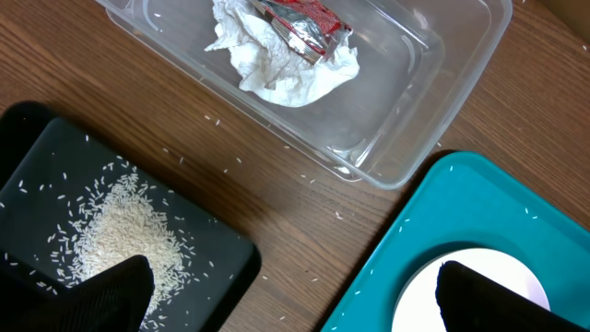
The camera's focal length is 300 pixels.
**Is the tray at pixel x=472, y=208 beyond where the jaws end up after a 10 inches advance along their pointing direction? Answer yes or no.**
No.

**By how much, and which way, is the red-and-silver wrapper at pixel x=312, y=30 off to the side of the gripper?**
Right: 14 millimeters.

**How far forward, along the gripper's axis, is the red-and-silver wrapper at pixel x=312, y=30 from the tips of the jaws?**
222 millimeters.

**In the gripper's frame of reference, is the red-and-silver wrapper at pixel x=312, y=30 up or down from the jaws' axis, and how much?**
Up: 64 millimeters.

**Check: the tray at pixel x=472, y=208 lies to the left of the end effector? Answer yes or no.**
No.

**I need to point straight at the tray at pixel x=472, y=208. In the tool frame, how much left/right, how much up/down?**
Right: 205 millimeters / down: 124 millimeters.

